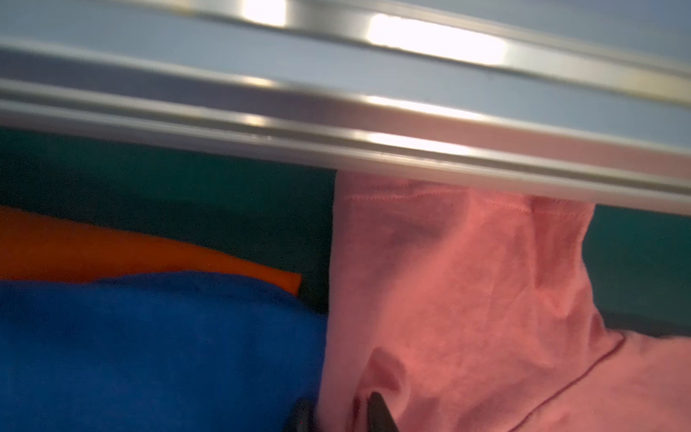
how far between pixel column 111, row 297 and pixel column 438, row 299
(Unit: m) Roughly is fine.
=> roughly 0.13 m
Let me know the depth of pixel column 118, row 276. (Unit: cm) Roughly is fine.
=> roughly 10 cm
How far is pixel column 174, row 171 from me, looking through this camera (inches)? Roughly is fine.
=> roughly 5 in
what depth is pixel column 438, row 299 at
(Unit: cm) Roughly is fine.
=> roughly 13 cm
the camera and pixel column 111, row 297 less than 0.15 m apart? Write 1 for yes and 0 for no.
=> 1
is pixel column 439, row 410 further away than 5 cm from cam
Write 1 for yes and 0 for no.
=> 1
